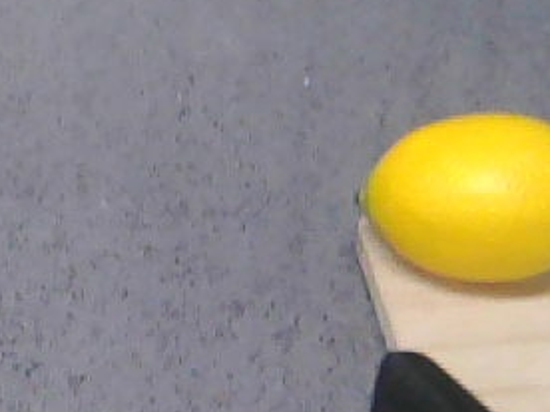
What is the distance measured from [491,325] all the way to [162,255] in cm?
14.5

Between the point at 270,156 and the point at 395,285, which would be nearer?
the point at 395,285

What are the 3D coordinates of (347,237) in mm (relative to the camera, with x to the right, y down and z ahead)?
(33, 14, 463)

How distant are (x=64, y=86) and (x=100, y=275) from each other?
0.505ft

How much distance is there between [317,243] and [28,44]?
0.240 meters

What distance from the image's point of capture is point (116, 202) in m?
0.479

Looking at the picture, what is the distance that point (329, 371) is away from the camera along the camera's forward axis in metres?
0.406

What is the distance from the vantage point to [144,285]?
437 mm

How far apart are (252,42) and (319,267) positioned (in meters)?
0.188

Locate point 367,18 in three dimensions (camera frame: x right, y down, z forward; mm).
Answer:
(56, -115, 607)

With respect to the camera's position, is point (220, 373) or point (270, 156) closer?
point (220, 373)

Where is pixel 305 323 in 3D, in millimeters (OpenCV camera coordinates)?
(12, 49, 424)

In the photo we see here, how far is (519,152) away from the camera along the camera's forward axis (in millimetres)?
381

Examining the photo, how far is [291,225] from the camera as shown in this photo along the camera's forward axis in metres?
0.468

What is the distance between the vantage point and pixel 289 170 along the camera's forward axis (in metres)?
0.498

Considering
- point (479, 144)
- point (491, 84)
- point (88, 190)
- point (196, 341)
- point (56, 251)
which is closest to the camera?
point (479, 144)

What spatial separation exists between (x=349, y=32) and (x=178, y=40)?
0.103m

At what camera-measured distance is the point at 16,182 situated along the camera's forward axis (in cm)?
48.7

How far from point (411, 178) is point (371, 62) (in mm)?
194

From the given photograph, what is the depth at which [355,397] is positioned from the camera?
39.6cm

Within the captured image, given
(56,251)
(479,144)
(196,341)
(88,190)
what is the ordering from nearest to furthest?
(479,144) → (196,341) → (56,251) → (88,190)

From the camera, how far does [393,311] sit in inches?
15.91

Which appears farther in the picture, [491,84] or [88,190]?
[491,84]
